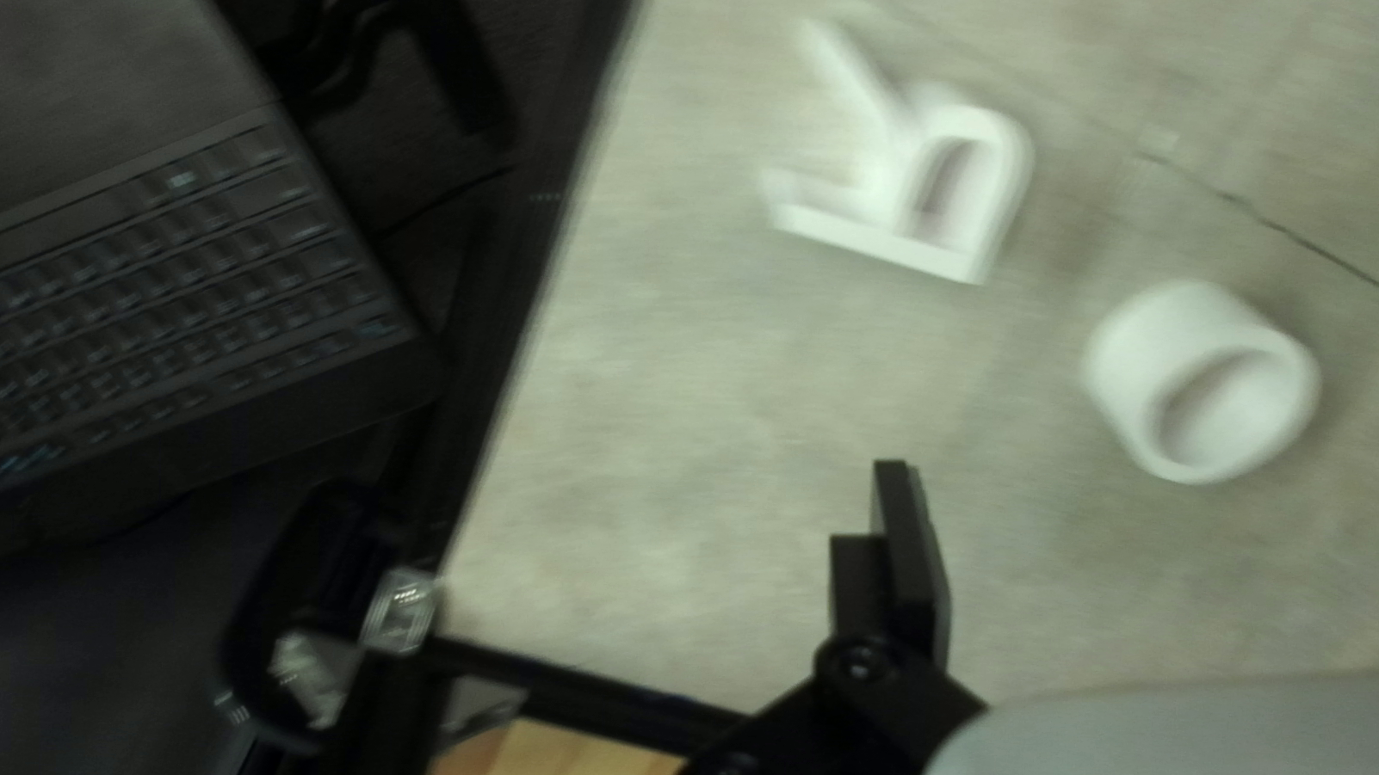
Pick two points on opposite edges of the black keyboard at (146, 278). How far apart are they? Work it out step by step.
Physical span ~ 13.1 cm
Edge pixels: (108, 172), (197, 418)
Span in the image = sqrt((197 - 108)**2 + (418 - 172)**2) = 262 px
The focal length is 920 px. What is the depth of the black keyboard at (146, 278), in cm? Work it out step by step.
Distance = focal length * physical span / span in the image = 920 * 13.1 / 262 = 46.0 cm
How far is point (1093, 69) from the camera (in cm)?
30.0
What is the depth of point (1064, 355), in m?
0.357
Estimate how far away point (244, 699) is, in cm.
38.6
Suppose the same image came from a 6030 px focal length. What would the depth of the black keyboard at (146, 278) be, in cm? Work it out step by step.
Distance = focal length * physical span / span in the image = 6030 * 13.1 / 262 = 301.5 cm
